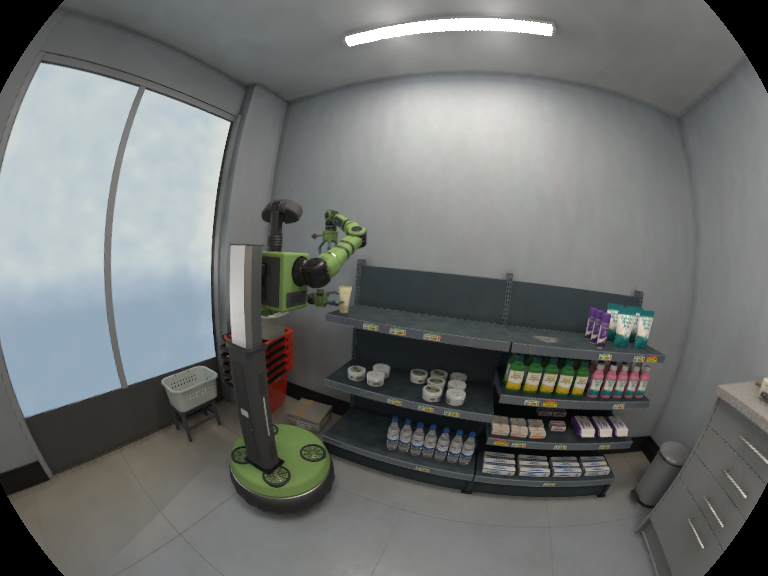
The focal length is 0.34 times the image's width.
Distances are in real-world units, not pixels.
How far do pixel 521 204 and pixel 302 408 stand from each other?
1993mm

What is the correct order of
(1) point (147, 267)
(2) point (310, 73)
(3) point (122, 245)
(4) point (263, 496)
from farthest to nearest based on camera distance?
(2) point (310, 73) > (1) point (147, 267) > (3) point (122, 245) > (4) point (263, 496)

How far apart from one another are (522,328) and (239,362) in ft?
4.473

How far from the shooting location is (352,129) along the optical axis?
1621mm

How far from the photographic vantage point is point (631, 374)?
83.1 cm

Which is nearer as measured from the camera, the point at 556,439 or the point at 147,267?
the point at 556,439

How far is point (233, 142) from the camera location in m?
1.498

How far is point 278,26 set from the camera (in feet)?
2.839

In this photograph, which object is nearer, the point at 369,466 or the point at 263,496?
the point at 263,496

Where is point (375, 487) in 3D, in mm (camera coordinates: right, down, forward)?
(-47, 1111, 1148)

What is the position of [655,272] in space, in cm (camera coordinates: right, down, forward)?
(172.5, -9.8, 99.7)

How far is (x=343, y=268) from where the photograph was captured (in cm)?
173.2

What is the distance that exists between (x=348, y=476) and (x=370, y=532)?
0.414 metres

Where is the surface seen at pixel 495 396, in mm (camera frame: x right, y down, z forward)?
(673, 654, 1374)

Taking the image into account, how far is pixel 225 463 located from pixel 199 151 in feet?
6.718

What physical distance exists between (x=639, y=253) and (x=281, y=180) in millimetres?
2633

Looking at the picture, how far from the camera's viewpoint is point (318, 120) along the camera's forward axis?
1.712 meters

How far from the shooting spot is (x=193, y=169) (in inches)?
51.88

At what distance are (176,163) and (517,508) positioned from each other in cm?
291.1

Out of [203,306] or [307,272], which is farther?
[203,306]

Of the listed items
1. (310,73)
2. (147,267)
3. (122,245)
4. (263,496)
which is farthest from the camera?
(310,73)

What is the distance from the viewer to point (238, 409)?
905mm

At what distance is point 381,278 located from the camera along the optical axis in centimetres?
156.2
